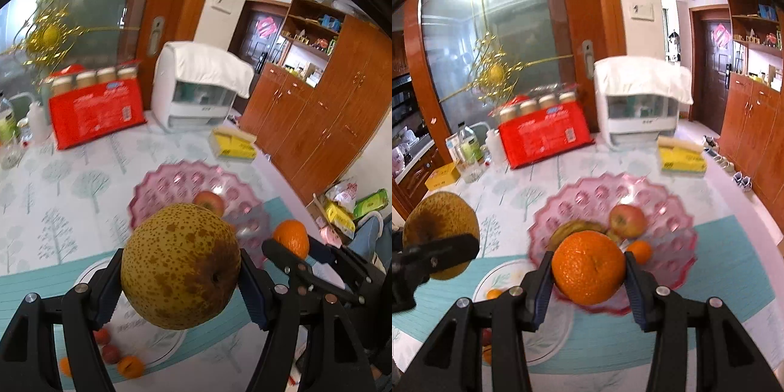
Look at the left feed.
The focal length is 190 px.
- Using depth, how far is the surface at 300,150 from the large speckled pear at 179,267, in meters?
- Close to 2.025 m.
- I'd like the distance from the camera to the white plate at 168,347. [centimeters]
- The white plate at 168,347 sits about 22.5 cm away.
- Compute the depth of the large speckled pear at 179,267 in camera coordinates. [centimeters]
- Approximately 7.1 cm.
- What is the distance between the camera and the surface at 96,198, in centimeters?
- Estimated at 35.8 cm.
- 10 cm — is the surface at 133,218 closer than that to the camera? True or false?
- False.
